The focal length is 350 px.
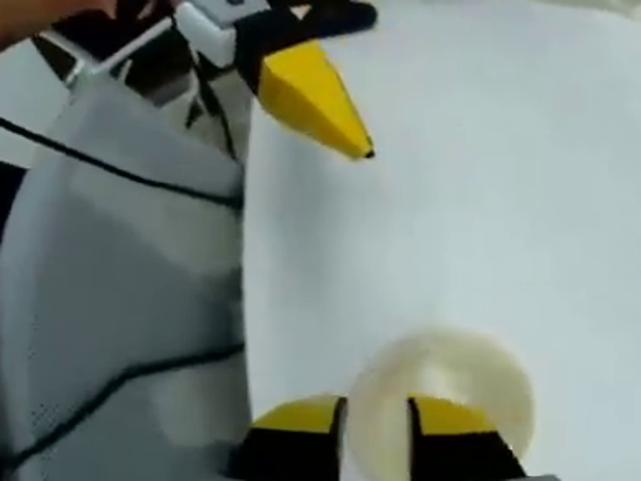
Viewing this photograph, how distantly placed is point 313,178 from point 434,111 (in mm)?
134

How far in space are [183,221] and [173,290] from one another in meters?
0.056

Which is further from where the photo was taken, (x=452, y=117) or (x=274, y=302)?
(x=452, y=117)

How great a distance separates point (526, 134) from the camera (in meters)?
0.280

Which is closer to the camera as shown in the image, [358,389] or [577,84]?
[358,389]

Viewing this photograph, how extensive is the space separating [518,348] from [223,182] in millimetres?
278

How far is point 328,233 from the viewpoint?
0.897ft

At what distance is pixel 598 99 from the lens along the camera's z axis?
0.935 feet

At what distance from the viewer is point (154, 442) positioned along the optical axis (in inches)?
7.77

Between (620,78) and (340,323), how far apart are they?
46.7 cm

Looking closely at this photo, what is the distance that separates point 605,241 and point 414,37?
0.313 m

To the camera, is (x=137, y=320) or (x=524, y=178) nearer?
(x=137, y=320)

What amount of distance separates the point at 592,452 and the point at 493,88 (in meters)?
0.355

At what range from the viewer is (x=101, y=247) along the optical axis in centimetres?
20.5

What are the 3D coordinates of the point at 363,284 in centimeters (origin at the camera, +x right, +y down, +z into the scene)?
(3.1, 3.2, 25.2)

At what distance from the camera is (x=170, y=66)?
838mm

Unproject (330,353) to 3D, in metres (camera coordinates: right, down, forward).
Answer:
(0.006, 0.079, 0.237)

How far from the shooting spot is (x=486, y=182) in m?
0.268

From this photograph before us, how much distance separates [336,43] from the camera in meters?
0.373

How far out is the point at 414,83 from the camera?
12.82 inches

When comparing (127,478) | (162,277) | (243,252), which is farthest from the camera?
(243,252)

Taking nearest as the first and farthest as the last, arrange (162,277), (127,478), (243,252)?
(127,478) < (162,277) < (243,252)

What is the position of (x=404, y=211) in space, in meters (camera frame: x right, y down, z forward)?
(0.066, -0.023, 0.270)
